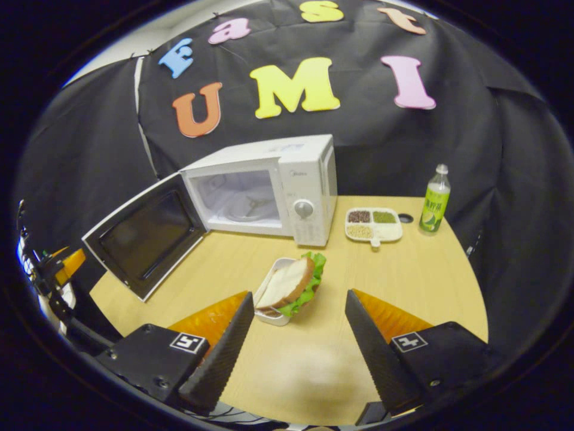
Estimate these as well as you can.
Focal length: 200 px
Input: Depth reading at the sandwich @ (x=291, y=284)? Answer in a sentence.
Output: The sandwich @ (x=291, y=284) is at a depth of 247 mm.
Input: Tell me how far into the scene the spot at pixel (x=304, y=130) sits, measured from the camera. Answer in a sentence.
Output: The distance from the camera to the spot at pixel (x=304, y=130) is 709 mm.
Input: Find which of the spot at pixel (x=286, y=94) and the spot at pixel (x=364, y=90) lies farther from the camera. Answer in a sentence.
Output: As for the spot at pixel (x=286, y=94) and the spot at pixel (x=364, y=90), the farther away is the spot at pixel (x=286, y=94).
